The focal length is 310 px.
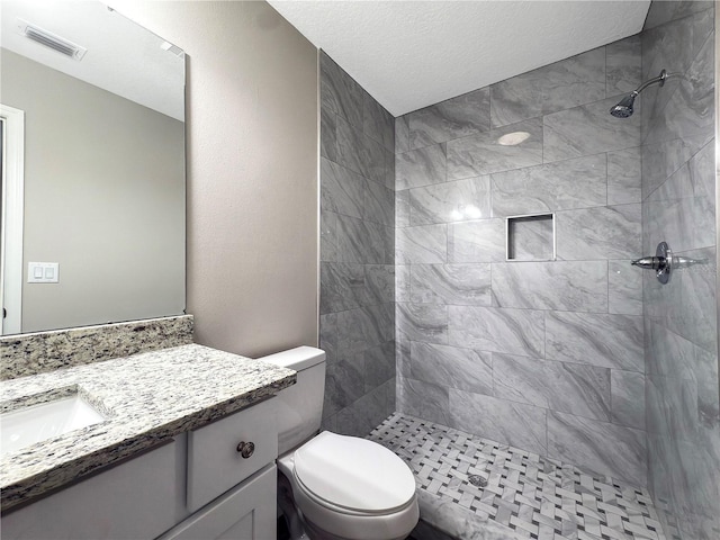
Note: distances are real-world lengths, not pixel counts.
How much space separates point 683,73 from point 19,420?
222cm

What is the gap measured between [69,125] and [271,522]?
4.08 feet

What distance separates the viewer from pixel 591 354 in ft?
5.88

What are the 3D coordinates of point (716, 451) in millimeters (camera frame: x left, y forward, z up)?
(-1010, 879, -515)

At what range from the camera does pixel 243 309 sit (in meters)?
1.38

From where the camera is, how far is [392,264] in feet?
8.17

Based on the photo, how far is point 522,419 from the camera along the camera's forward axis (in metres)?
2.00

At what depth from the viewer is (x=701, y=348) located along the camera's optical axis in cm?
96

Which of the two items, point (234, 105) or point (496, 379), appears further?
point (496, 379)

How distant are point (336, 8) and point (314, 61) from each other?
32 centimetres

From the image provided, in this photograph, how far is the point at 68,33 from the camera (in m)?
0.94

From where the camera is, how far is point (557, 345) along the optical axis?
6.20 feet

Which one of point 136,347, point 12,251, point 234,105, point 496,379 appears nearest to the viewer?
point 12,251

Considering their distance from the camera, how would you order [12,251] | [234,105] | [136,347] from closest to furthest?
[12,251], [136,347], [234,105]

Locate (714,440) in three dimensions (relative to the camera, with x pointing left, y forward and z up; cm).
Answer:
(-101, 88, -48)

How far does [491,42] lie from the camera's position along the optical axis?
174 centimetres

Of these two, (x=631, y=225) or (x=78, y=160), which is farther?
(x=631, y=225)

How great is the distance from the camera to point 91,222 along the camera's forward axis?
0.95 metres

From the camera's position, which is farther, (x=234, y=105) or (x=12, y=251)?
(x=234, y=105)

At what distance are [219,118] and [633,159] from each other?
83.4 inches

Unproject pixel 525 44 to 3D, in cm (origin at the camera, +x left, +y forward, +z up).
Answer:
(-94, 176, 128)

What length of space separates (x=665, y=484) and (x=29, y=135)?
2597 millimetres

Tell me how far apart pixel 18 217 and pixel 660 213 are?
2288 millimetres
